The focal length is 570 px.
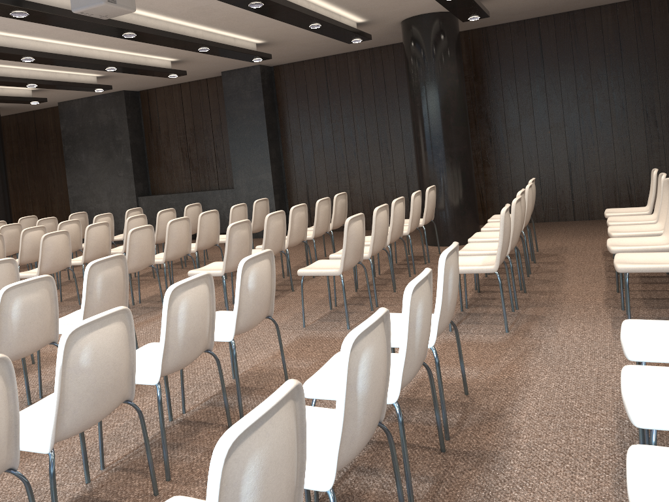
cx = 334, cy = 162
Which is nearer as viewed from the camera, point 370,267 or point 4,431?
point 4,431

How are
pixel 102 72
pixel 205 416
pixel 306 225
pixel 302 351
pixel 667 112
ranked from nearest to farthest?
pixel 205 416 < pixel 302 351 < pixel 306 225 < pixel 667 112 < pixel 102 72

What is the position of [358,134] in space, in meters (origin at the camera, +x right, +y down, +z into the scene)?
(0.42, -0.50, 10.08)

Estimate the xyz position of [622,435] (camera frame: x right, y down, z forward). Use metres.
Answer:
(1.33, 1.25, 2.64)

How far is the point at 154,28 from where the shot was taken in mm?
6448

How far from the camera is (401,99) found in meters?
9.72

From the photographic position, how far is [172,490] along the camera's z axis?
2580 millimetres

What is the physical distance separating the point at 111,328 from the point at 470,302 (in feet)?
11.4

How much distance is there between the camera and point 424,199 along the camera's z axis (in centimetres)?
795

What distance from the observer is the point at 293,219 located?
630 centimetres

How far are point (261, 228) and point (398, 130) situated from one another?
3116mm

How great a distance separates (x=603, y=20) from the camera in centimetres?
840

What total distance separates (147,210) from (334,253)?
7304 mm

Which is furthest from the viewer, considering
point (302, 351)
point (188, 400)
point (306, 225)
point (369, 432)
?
point (306, 225)

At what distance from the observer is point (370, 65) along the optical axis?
390 inches

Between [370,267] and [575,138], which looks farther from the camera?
[575,138]

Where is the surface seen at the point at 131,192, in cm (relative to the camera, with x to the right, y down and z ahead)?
(-417, 62, 1178)

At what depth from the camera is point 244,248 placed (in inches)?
211

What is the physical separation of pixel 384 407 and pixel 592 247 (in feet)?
17.9

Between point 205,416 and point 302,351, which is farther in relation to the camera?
point 302,351

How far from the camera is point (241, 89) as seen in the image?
1054cm

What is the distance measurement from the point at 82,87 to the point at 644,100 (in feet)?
28.4

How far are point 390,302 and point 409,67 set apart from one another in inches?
149
